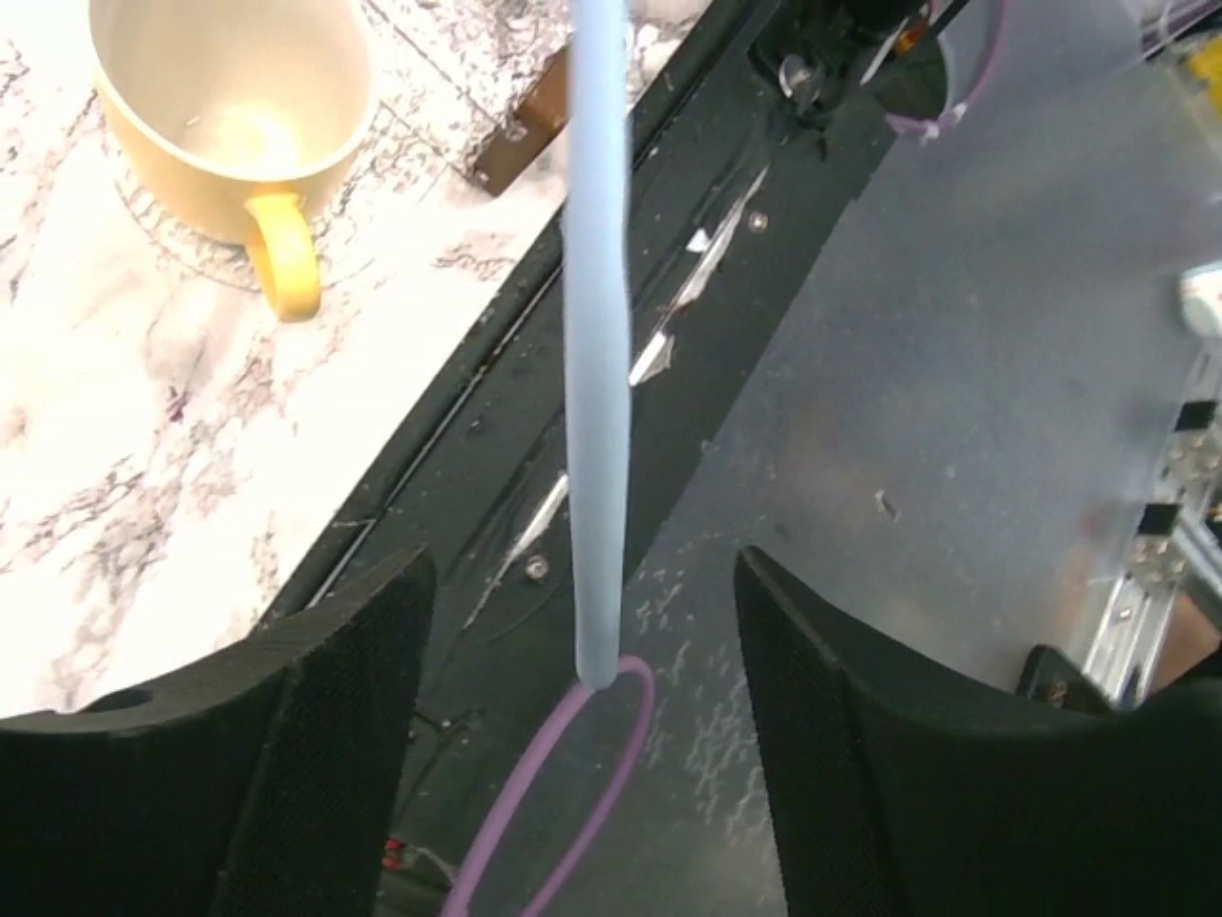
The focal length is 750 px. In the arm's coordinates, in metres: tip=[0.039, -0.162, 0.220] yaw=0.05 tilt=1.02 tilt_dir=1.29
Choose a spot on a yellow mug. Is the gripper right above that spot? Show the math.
Yellow mug: at (239, 104)
Spot straight below the gripper: (583, 562)
Offset right in the image ~ -0.064 m
Offset up in the image ~ 0.175 m
Image right, in the arm's axes = (cos(yaw), sin(yaw)) = (cos(0.05), sin(0.05)) = (0.999, 0.050)
Image up, in the arm's axes = (-sin(yaw), cos(yaw)) = (-0.050, 0.999)
Move = offset right * image right + offset up * image up = -0.064 * (0.999, 0.050) + 0.175 * (-0.050, 0.999) = (-0.073, 0.172) m
Target = tip + move = (0.039, -0.162) + (-0.073, 0.172) = (-0.034, 0.010) m
Length of the move = sqrt((-0.073)**2 + 0.172**2) = 0.187 m
Lined up (within 0.02 m)? 0.187 >= 0.02, so no
